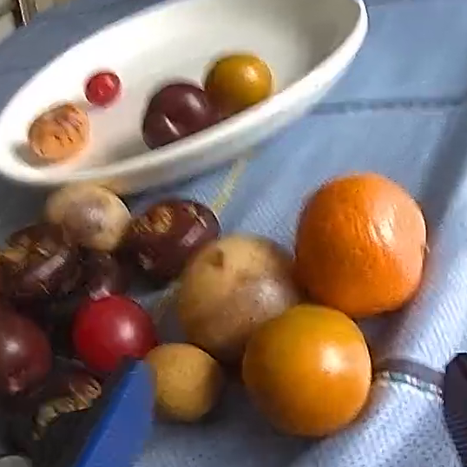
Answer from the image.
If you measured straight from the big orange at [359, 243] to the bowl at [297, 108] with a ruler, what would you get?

11.5 centimeters

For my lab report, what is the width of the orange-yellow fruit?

I'd estimate 3.6 centimeters.

